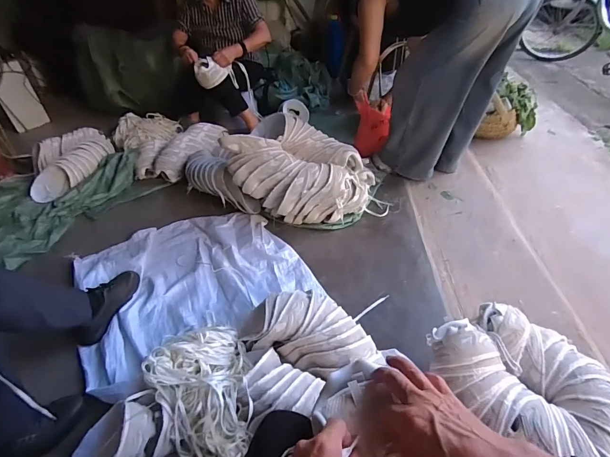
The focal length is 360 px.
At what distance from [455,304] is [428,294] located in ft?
0.284

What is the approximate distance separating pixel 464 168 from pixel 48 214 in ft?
6.846

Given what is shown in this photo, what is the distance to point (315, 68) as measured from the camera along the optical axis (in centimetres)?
265.6

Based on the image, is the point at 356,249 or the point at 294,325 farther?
the point at 356,249

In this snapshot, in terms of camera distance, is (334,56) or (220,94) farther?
(334,56)

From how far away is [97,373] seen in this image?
1080mm

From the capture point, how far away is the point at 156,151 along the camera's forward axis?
1891 millimetres

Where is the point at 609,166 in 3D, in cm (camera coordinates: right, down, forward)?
(140.9, -28.7, 168.8)

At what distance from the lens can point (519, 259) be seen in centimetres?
131.4

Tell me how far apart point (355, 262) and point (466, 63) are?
785 millimetres

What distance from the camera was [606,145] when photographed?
1891 mm

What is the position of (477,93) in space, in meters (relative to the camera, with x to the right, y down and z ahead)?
(0.691, -0.541, 1.455)

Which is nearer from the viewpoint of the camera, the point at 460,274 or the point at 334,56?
the point at 460,274

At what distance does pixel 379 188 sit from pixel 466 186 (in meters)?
0.405

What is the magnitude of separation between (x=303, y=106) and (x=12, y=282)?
1.734 m

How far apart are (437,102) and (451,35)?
9.65 inches

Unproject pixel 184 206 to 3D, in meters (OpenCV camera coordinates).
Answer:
(-0.587, -0.108, 1.763)

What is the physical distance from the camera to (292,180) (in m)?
1.338

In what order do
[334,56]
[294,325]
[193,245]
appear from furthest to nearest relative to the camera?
1. [334,56]
2. [193,245]
3. [294,325]

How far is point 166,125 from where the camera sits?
221.6 centimetres

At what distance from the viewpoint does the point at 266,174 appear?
53.57 inches

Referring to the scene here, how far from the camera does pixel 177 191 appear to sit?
5.826ft

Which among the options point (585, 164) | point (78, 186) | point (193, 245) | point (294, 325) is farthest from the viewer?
point (78, 186)
